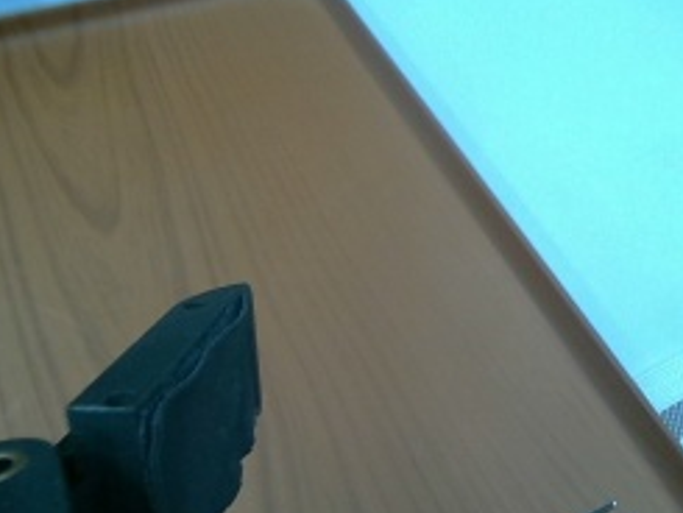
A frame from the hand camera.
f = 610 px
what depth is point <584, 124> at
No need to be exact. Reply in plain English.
That's 12 inches.
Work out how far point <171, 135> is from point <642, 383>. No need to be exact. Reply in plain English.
It comes to 9 inches.
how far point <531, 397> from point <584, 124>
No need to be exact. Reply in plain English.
Best guess: 6 inches.
